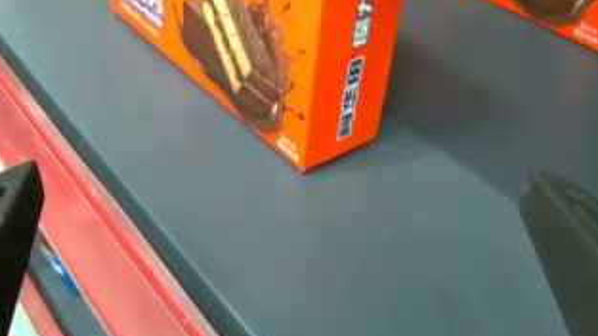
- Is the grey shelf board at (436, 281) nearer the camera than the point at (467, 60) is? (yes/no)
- yes
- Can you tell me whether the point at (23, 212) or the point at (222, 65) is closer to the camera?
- the point at (23, 212)
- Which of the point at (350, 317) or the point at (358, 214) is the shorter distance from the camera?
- the point at (350, 317)
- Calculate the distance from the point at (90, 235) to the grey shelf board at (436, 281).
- 143 millimetres
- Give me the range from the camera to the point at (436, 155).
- 286 millimetres
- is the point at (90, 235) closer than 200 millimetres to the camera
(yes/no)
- no
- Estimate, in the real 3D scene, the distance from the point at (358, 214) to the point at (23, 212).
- 165 millimetres
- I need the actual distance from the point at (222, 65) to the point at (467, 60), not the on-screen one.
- 137 millimetres
